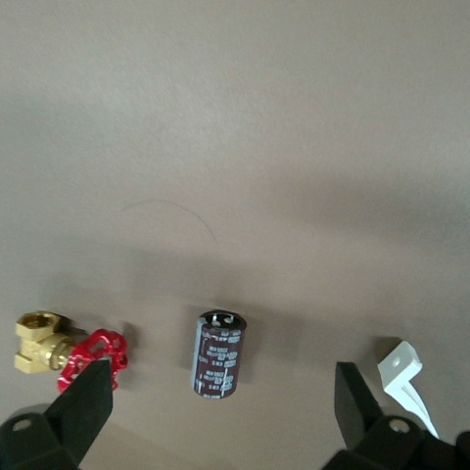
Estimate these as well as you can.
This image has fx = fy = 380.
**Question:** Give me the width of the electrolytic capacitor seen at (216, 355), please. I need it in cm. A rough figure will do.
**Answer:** 3

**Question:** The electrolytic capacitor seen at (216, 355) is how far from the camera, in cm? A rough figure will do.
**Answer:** 22

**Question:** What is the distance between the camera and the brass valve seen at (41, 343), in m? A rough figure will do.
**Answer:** 0.24

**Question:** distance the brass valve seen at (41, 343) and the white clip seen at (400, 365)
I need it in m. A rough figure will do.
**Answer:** 0.22

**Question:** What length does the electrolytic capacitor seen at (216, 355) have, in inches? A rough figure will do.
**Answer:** 2

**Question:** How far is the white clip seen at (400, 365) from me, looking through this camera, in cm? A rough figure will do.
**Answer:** 22

